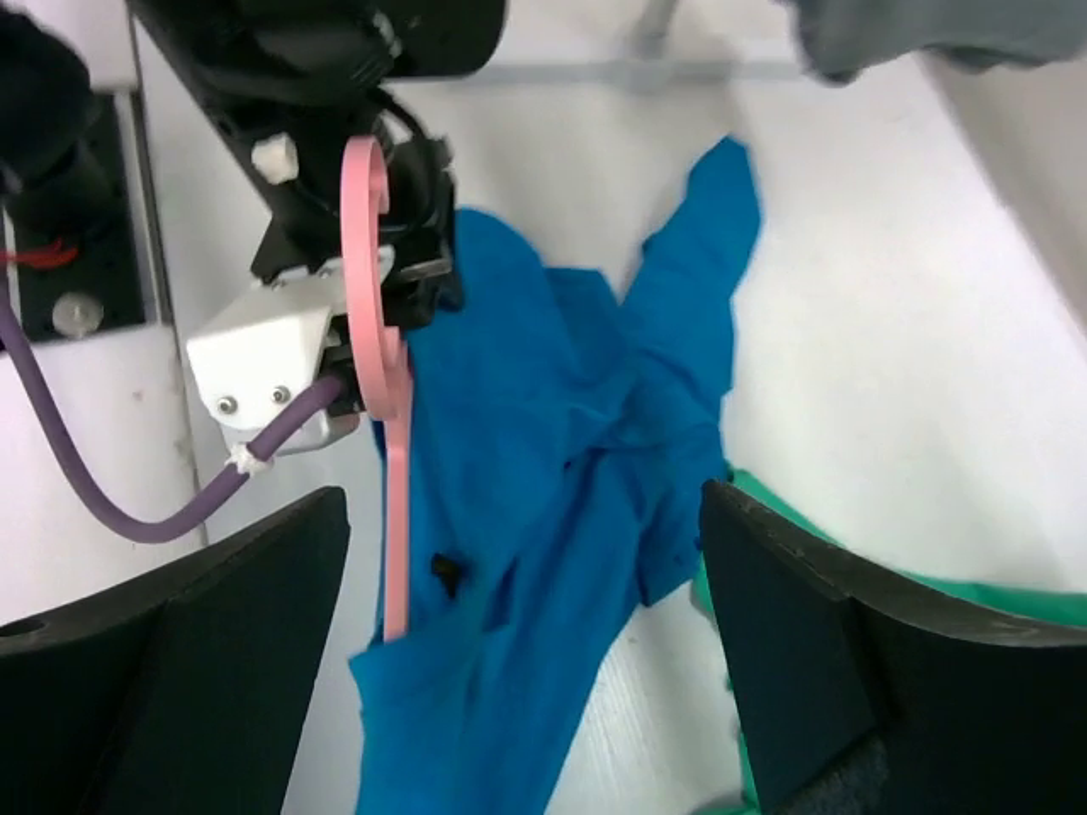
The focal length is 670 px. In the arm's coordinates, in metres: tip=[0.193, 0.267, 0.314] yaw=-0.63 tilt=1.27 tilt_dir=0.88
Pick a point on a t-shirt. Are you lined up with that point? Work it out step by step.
T-shirt: pixel (568, 425)
Where the gripper would land if lowered vertically: (456, 619)
Offset right in the picture ≈ 0.059 m
Offset up in the picture ≈ 0.106 m
Picture right, in the arm's axes = (cos(yaw), sin(yaw)) = (cos(-0.63), sin(-0.63)) = (0.808, -0.589)
Picture up, in the arm's axes = (-sin(yaw), cos(yaw)) = (0.589, 0.808)
Move = offset right × picture right + offset up × picture up = 0.059 × (0.808, -0.589) + 0.106 × (0.589, 0.808) = (0.110, 0.051) m
Goal = tip + move = (0.193, 0.267) + (0.110, 0.051) = (0.303, 0.318) m
Distance to move = √(0.110² + 0.051²) = 0.121 m
Lined up (within 0.02 m)? 0.121 ≥ 0.02, so no
